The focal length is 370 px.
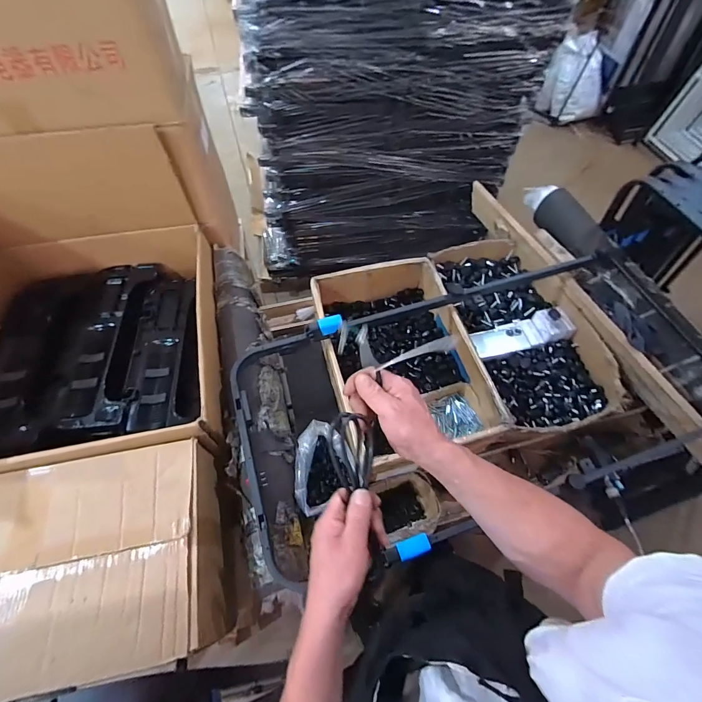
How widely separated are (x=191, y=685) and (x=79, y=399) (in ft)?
1.953

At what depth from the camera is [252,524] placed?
0.683 m

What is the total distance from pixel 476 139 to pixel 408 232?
2.217 feet

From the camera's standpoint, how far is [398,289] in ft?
3.648

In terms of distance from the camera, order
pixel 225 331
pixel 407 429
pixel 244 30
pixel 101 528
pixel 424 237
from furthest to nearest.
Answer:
pixel 424 237 → pixel 244 30 → pixel 225 331 → pixel 101 528 → pixel 407 429

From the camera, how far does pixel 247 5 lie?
1050 mm

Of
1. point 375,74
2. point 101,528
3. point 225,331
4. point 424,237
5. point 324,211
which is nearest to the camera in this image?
point 101,528

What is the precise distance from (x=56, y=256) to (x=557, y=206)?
4.771 feet

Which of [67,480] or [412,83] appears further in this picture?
[412,83]

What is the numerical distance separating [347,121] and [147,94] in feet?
2.619

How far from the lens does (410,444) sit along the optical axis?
455 millimetres

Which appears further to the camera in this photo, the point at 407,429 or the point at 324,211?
the point at 324,211

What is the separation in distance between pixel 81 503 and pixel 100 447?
0.318 feet

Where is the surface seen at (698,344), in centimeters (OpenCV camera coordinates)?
(80.2, -1.5, 85.1)

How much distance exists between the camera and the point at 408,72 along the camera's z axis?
122.4 centimetres

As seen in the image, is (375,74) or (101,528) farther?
(375,74)

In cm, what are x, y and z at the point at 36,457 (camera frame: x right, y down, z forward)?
(-58.3, 19.8, 68.4)

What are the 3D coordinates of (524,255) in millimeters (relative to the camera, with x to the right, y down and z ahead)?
(531, -292, 1127)

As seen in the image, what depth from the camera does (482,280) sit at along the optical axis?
3.743 ft

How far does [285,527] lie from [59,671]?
363mm

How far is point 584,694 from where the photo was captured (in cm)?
25.3

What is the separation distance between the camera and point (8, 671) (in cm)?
53.5

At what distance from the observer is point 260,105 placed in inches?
49.05
